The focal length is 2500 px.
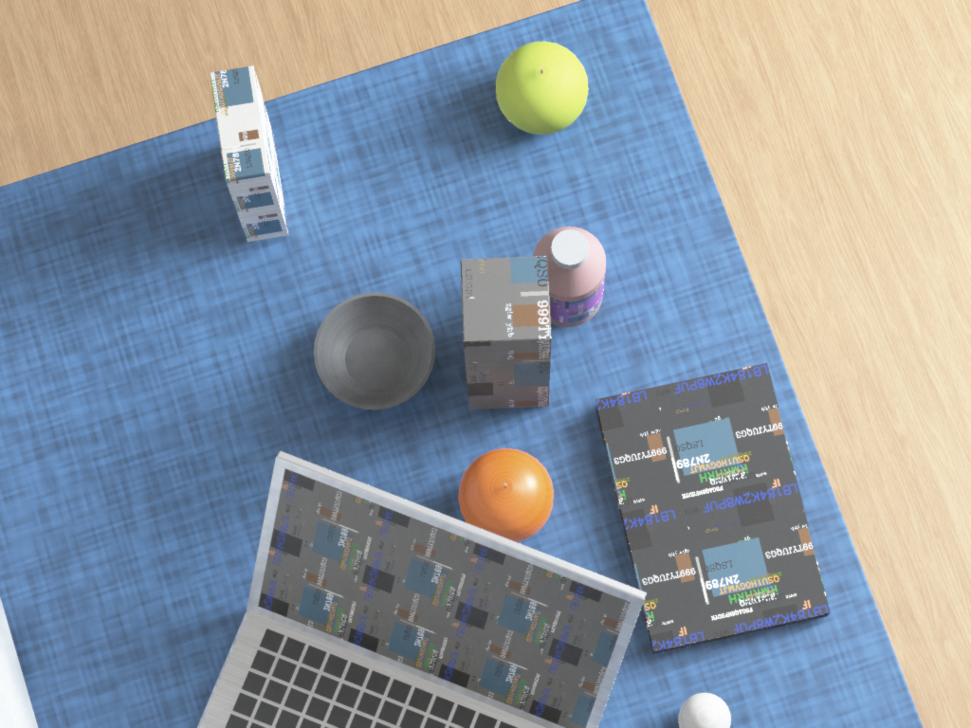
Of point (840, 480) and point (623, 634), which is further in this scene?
point (840, 480)

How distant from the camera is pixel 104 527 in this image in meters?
2.116

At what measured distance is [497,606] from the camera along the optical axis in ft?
6.500

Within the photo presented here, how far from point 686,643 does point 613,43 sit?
1.774 ft

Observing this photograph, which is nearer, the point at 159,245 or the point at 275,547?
the point at 275,547

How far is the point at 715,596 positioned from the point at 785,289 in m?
0.801

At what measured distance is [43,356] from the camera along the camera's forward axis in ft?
7.071

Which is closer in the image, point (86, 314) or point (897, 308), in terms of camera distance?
point (86, 314)

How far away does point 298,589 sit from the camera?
204.6cm

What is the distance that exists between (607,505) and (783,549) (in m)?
0.153

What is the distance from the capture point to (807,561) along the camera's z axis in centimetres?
207.8

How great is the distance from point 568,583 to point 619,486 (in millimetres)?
179

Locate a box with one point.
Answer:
(248,154)

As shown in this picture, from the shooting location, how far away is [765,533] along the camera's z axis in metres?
2.085

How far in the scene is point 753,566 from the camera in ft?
6.818

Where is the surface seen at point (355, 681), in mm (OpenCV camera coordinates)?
(-108, 262, 2067)

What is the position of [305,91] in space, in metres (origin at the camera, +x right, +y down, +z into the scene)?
(-0.159, -0.241, 2.213)

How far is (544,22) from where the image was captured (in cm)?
222.6
